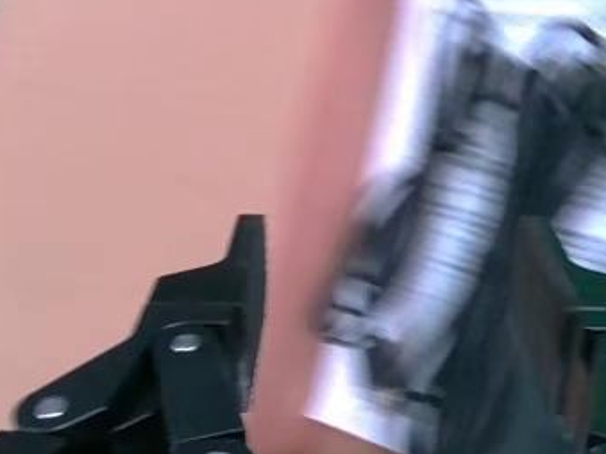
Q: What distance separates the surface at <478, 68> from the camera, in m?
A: around 0.359 m
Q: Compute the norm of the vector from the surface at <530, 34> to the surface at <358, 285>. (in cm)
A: around 14.4 cm
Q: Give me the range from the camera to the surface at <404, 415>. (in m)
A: around 0.360 m
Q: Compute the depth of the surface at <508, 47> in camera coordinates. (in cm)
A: around 35.7 cm
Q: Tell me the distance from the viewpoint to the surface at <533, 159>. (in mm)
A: around 329 mm
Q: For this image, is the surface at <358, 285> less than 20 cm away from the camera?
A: nope
